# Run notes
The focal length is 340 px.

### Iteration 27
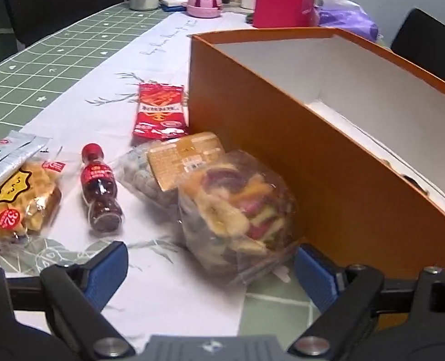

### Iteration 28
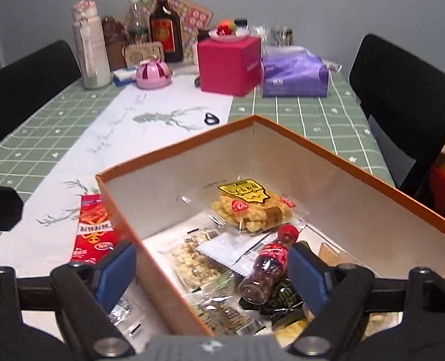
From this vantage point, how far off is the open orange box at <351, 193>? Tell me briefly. Roughly 33.7 cm from the viewpoint.
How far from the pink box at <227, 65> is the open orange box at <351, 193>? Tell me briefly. Roughly 48.8 cm in a straight line.
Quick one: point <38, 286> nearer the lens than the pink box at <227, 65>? yep
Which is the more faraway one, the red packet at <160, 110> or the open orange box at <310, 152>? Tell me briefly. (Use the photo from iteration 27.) Farther: the red packet
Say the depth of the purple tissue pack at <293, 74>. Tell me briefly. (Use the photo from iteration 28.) Its depth is about 71.3 cm.
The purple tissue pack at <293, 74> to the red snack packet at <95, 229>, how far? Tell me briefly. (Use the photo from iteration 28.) ~52.6 cm
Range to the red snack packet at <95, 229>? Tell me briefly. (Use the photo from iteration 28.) About 41.6 cm.
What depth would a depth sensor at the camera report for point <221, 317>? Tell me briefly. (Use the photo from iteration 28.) That's 30.0 cm.
